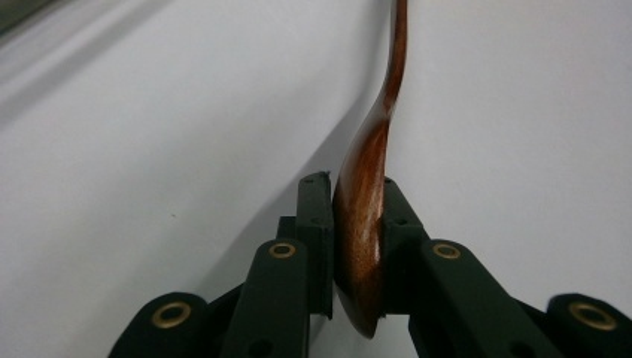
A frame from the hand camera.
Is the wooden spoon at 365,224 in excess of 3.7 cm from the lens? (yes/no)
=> Yes
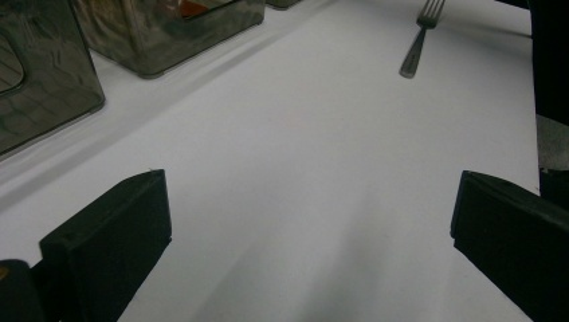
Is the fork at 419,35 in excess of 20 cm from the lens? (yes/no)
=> Yes
